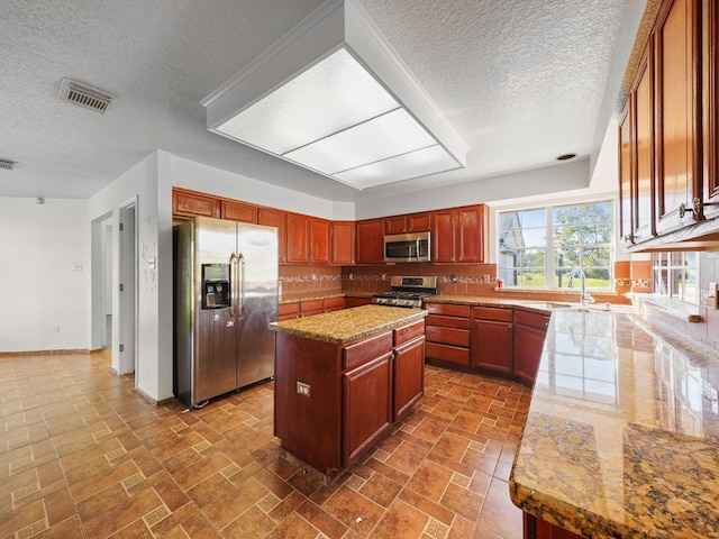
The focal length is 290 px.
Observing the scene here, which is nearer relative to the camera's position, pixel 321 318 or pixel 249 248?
pixel 321 318

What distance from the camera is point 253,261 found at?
332 cm

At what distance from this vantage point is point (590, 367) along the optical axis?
1247 millimetres

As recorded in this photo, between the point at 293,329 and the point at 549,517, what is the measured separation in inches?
63.1

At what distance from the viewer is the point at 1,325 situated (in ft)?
14.8

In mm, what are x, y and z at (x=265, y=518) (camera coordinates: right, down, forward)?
(-510, 1353, 1577)

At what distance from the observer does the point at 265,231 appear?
11.4 ft

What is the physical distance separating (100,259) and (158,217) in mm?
3051

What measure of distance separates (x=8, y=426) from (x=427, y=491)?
3538mm

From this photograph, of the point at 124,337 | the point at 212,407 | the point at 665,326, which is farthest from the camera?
the point at 124,337

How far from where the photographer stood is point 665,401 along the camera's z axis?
0.92 m

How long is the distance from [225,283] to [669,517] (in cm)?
326

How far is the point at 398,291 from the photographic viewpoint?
4727 millimetres

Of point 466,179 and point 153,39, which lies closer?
point 153,39

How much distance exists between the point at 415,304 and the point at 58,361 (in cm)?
532

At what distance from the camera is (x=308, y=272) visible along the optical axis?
203 inches

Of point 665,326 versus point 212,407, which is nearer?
point 665,326

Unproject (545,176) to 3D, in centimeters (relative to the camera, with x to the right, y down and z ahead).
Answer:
(231, -115, 360)

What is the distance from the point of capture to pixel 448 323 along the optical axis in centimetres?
383

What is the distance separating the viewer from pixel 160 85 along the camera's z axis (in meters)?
1.98

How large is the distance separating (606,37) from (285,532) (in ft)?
10.3

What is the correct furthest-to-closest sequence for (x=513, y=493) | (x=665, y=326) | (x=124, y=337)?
(x=124, y=337)
(x=665, y=326)
(x=513, y=493)

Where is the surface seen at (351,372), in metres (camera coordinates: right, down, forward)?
(-0.05, 0.65, 1.84)
